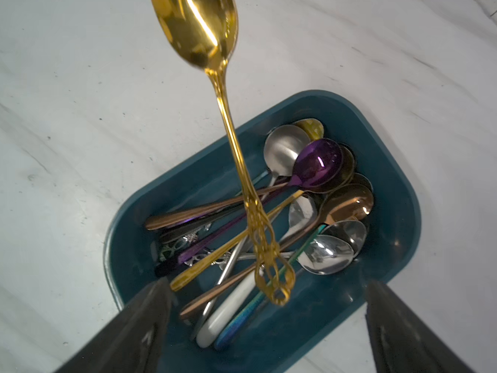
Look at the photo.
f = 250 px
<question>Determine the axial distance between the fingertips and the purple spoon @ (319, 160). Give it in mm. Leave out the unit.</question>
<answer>153</answer>
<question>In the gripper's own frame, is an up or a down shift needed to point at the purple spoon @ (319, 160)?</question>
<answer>down</answer>
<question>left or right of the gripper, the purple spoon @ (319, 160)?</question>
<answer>right</answer>
